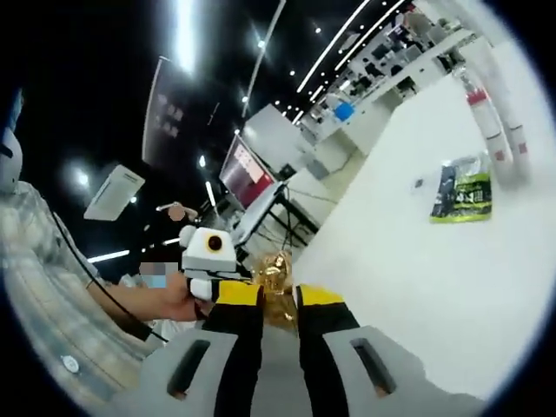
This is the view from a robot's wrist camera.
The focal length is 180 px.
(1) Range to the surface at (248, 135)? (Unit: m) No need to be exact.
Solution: Around 4.80 m.
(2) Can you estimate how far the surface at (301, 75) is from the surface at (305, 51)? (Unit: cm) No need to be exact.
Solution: Approximately 95 cm.
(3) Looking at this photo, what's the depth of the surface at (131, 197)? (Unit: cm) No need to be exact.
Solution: It's about 234 cm away.
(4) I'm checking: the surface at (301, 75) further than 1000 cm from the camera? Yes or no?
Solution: no
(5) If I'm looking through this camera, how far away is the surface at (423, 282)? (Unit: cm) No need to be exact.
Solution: Depth: 17 cm.
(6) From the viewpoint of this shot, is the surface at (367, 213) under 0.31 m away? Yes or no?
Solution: no
